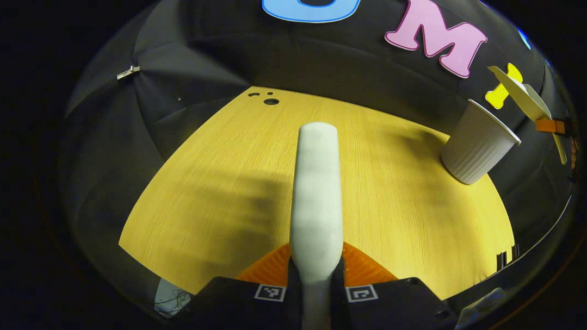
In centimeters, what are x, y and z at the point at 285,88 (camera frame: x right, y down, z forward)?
(-4.1, -35.8, 66.1)

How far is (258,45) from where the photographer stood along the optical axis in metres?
0.490

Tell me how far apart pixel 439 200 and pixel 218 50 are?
95.8cm

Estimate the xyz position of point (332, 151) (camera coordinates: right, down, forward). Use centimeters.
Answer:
(3.2, -1.3, 14.0)

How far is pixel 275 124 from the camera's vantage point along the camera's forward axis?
1.609 feet

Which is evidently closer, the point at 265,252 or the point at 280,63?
the point at 265,252

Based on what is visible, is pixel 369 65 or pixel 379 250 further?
pixel 369 65

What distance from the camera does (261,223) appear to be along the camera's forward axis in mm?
274

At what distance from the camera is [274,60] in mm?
547

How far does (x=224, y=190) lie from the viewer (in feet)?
1.040

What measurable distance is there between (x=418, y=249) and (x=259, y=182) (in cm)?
34.9

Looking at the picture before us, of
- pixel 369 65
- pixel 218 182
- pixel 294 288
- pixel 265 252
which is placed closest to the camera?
pixel 294 288

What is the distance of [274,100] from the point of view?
609 millimetres

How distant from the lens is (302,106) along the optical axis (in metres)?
0.584

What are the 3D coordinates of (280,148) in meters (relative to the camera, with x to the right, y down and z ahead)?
(-0.030, -0.046, 0.415)

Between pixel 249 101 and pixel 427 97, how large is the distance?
68.2 cm

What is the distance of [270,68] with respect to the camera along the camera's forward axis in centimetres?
58.5

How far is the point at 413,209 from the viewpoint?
0.987 feet

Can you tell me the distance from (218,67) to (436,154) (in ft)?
3.101

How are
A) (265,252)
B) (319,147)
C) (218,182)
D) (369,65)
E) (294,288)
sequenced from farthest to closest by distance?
(369,65)
(218,182)
(265,252)
(319,147)
(294,288)

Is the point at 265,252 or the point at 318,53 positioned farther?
the point at 318,53

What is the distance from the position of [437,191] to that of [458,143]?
205 millimetres

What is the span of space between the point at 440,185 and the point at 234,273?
0.536m
